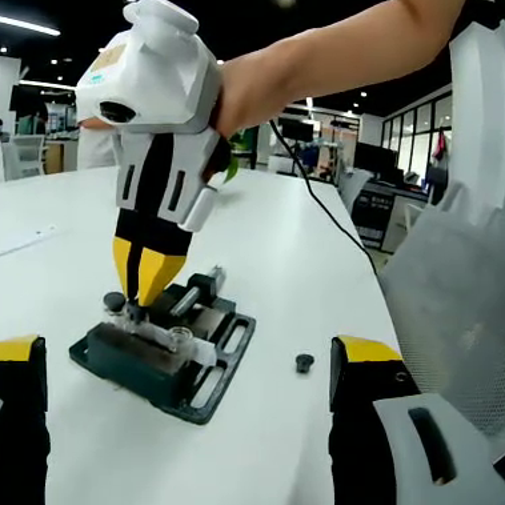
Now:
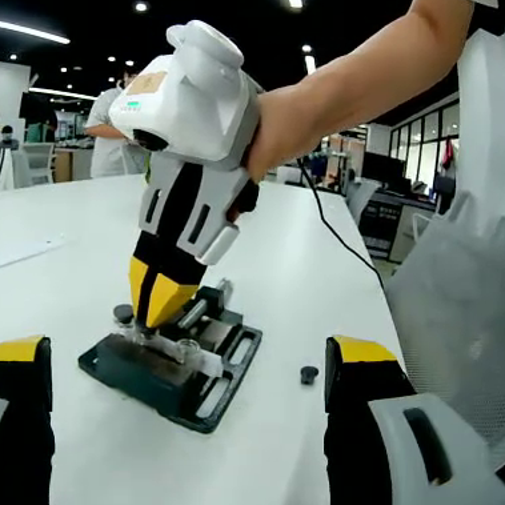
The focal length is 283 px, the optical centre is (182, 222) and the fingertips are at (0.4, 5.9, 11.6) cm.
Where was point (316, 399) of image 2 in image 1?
[314, 390]
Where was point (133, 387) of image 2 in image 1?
[125, 377]
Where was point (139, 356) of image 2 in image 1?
[129, 345]
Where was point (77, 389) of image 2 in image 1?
[68, 380]
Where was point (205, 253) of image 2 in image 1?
[187, 219]
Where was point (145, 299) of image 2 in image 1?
[133, 278]
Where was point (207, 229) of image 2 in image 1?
[185, 195]
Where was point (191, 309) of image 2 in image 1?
[182, 297]
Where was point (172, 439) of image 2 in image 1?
[166, 430]
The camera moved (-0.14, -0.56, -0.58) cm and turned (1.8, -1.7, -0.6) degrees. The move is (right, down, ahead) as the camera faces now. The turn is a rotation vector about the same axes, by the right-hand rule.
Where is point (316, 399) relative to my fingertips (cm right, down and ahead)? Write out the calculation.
Match in image 1: (314, 390)
Lens distortion: too large to triangulate
Estimated depth ≈ 21.1 cm
Right of the camera ≈ 13.0 cm
Down from the camera ≈ 17.2 cm
From the fingertips = (right, down, depth) - fingertips = (13.0, 17.2, 21.1) - (0.4, 5.9, 11.6) = (12.6, 11.3, 9.5) cm
If I closed now, would that point be between the fingertips? no
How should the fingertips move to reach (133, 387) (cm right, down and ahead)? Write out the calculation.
Match in image 1: (125, 377)
Lens distortion: too large to triangulate
Estimated depth ≈ 20.0 cm
Right of the camera ≈ -3.9 cm
Down from the camera ≈ 13.5 cm
From the fingertips = (right, down, depth) - fingertips = (-3.9, 13.5, 20.0) - (0.4, 5.9, 11.6) = (-4.3, 7.6, 8.4) cm
If I closed now, would that point be between the fingertips? no
